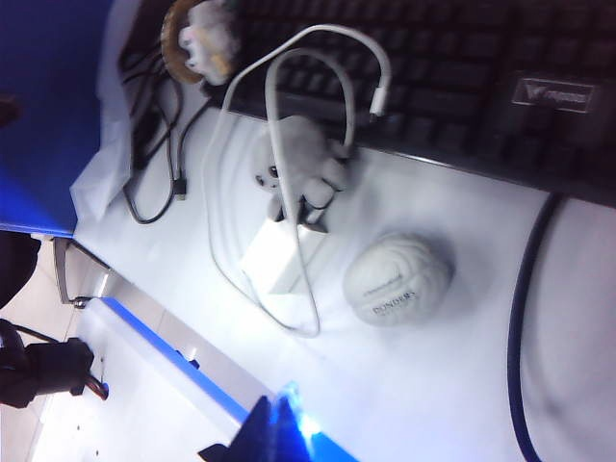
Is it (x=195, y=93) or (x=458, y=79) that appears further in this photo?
(x=195, y=93)

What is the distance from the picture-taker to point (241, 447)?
0.078m

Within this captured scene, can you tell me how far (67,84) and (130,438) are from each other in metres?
0.430

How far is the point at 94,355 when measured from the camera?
1.836ft

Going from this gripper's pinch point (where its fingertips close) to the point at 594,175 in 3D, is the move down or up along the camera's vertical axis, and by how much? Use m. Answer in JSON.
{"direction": "up", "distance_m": 0.066}

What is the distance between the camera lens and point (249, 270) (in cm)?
38.2

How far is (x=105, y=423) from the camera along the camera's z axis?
0.527 m

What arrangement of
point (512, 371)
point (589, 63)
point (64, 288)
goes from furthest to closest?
point (64, 288)
point (512, 371)
point (589, 63)

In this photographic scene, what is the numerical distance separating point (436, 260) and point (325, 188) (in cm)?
9.0

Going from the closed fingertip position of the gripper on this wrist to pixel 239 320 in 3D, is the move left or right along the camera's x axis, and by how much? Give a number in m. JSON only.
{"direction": "left", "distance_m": 0.062}

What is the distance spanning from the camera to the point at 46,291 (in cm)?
239.1

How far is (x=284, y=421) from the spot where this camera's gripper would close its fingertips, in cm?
1.1

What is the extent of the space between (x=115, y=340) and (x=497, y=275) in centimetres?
45.1

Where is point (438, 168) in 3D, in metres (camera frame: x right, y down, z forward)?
(0.091, -0.044, 0.319)

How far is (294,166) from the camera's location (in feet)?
1.016

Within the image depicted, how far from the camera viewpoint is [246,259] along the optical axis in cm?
38.5

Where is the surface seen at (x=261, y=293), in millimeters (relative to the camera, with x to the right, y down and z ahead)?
(-49, 59, 406)

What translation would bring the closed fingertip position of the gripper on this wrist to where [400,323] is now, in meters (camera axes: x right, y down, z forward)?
(0.067, 0.026, 0.195)

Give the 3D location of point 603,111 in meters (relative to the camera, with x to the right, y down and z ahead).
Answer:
(0.160, -0.066, 0.243)

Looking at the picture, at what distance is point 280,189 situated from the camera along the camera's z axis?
12.41 inches

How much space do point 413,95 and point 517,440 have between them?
22.9cm

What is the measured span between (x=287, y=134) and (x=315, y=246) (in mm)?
102

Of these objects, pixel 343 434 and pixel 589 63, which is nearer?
pixel 589 63

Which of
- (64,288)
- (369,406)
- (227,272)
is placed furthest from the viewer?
(64,288)

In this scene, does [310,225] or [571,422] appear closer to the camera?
[571,422]

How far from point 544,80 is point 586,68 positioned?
25 millimetres

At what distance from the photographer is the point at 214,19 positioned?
36.8 centimetres
